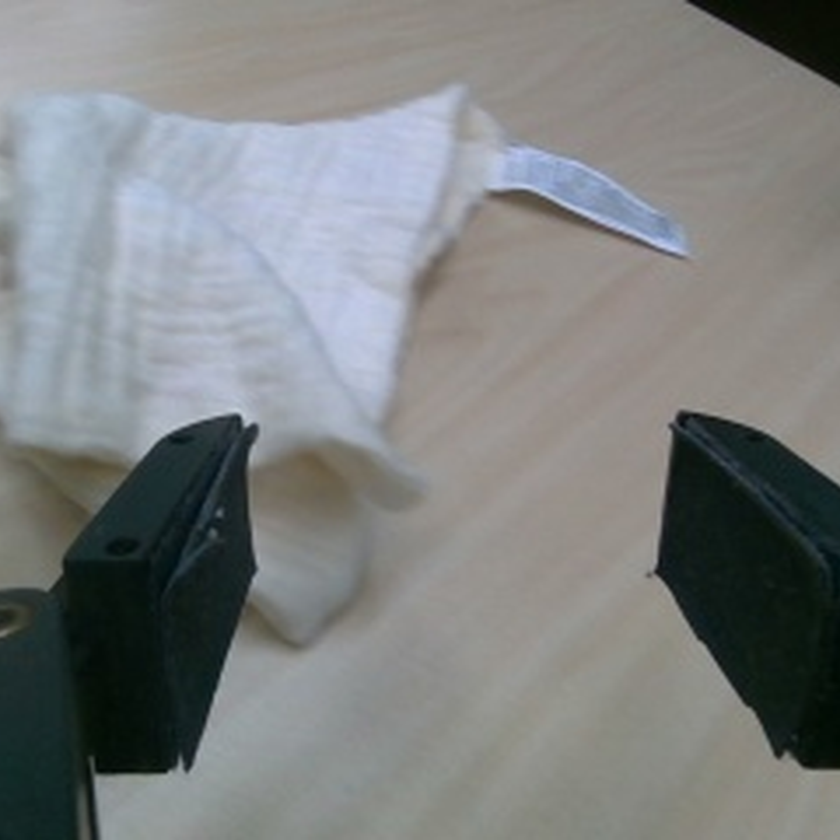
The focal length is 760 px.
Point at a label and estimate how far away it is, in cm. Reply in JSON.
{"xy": [589, 190], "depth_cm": 33.6}
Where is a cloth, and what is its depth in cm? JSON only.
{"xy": [201, 264], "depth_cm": 19.8}
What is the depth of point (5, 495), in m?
0.19
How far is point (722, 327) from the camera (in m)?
0.30
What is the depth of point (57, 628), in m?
0.07
